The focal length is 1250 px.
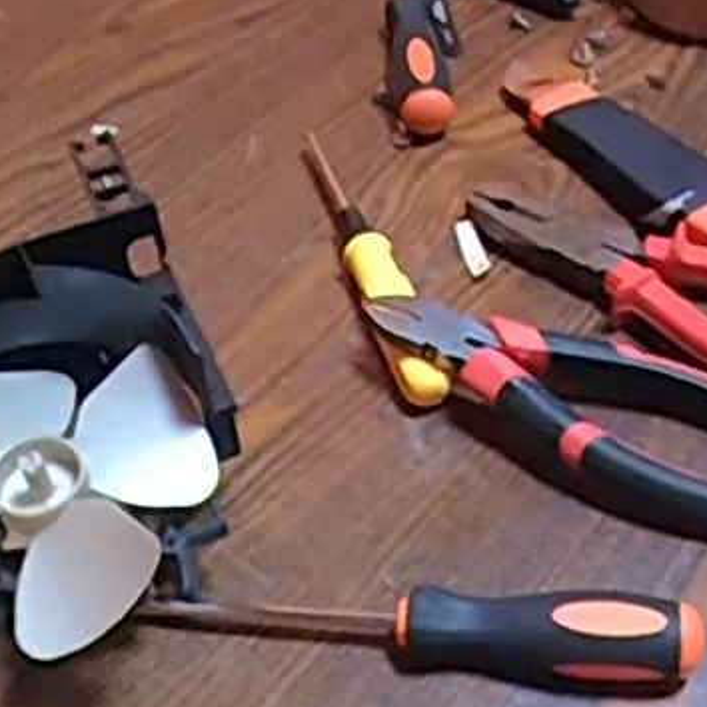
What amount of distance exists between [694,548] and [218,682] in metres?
0.17

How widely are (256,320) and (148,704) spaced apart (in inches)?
6.72

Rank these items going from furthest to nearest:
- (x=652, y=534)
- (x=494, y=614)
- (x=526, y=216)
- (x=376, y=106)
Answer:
(x=376, y=106) → (x=526, y=216) → (x=652, y=534) → (x=494, y=614)

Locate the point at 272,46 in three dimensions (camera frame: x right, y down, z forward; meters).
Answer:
(-0.040, -0.154, 0.631)

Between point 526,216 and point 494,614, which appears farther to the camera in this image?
point 526,216

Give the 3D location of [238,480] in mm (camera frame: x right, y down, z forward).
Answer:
(-42, 47, 465)

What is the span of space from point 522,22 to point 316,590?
0.33m

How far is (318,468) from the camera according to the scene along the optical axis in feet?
1.52

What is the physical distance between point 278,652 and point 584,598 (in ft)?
0.33

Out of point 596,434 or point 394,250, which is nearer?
point 596,434

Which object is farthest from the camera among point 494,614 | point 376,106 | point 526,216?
point 376,106

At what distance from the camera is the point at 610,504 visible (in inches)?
17.32

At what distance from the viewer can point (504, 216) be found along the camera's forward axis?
0.52m

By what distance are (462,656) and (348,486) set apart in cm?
8.3

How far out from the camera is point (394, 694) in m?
0.41

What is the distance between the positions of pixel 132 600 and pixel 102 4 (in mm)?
391

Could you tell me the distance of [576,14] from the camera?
63.1cm

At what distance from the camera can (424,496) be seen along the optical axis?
45.4 cm

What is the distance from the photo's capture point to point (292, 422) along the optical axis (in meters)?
0.48

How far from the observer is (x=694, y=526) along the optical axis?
431 millimetres

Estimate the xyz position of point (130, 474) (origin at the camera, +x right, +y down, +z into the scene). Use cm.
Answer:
(-7.0, 3.8, 40.1)

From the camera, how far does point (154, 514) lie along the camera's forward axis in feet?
1.33

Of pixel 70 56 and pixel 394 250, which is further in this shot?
pixel 70 56
